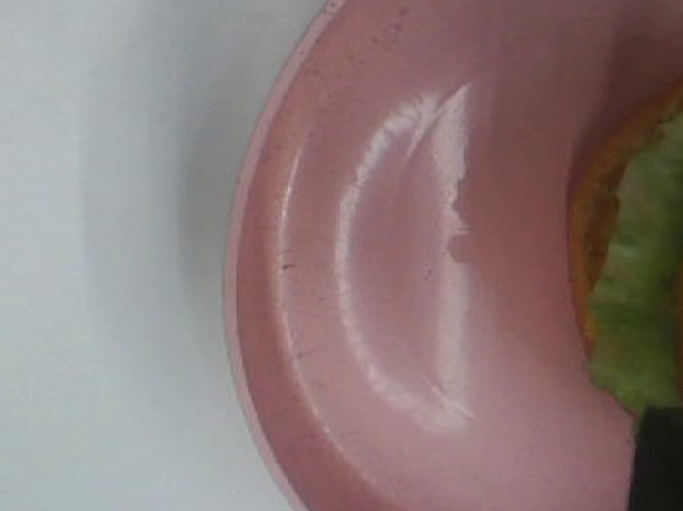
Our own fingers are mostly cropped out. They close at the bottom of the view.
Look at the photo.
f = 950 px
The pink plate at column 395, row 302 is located 5.2 inches from the end effector's fingertips.
